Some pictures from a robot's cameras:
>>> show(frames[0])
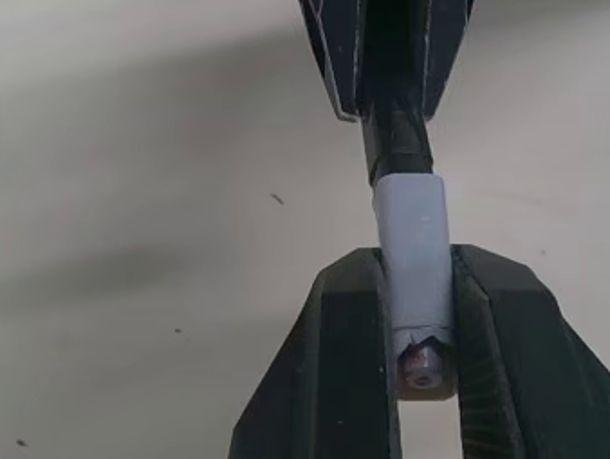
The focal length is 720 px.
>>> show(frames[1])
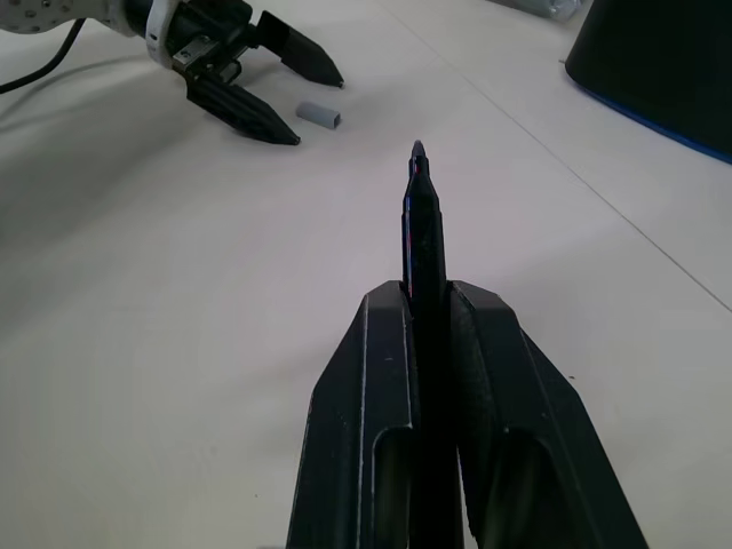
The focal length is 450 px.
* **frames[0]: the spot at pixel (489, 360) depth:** 7 cm.
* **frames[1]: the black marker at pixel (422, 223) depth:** 10 cm.
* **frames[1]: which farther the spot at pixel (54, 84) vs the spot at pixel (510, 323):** The spot at pixel (54, 84).
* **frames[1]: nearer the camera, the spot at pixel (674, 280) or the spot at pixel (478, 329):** The spot at pixel (478, 329).
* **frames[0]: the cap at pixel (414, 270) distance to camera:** 9 cm.
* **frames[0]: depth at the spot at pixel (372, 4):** 12 cm.
